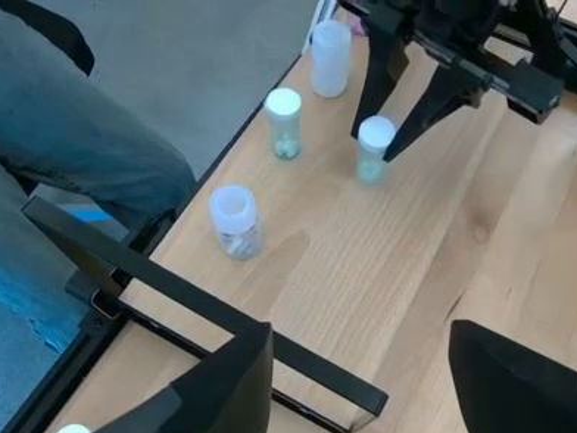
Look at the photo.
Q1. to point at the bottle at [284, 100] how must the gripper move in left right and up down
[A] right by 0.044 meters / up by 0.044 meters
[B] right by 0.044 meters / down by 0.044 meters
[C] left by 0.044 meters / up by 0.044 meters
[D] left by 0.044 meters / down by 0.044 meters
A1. C

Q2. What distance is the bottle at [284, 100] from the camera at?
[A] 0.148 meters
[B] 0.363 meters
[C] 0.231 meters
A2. B

